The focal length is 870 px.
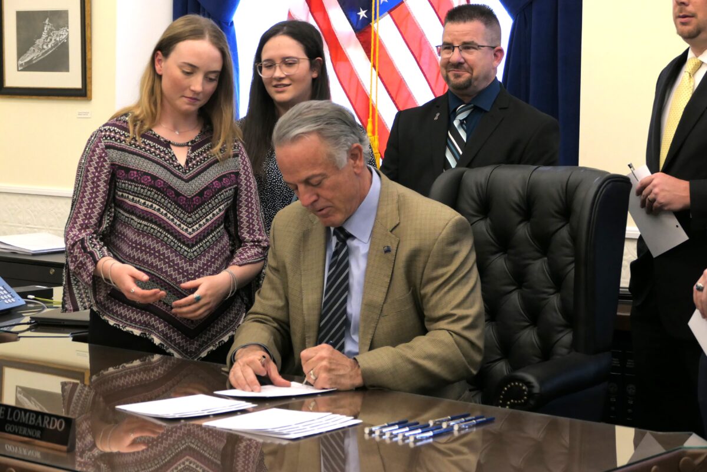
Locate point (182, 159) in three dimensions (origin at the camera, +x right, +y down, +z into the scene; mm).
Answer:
(-504, -227, 2576)

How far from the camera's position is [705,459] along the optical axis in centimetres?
160

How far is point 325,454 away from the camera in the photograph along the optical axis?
155cm

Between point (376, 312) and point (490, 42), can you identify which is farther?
point (490, 42)

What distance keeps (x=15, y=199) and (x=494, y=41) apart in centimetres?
433

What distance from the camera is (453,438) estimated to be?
1.67m

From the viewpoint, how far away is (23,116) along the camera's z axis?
20.9 feet

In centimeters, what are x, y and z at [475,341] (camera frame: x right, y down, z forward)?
(31, 26, 219)

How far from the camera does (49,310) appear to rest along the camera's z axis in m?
3.12

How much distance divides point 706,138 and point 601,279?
2.55 ft

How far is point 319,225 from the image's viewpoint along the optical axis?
7.98ft

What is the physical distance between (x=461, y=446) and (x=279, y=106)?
73.6 inches

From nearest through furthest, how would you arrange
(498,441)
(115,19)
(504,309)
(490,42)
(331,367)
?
(498,441) < (331,367) < (504,309) < (490,42) < (115,19)

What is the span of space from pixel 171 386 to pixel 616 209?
1.29 m

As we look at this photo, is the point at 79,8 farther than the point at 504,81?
Yes

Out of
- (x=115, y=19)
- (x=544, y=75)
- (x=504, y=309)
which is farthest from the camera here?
(x=115, y=19)

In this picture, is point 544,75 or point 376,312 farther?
point 544,75

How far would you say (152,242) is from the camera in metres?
2.50

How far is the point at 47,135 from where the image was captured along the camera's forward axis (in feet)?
20.6

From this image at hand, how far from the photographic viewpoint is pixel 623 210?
2441 mm

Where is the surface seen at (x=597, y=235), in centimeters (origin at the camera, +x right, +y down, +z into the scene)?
(67, 0, 240)

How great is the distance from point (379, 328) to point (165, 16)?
4.41 metres

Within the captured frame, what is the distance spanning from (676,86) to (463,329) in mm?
1440
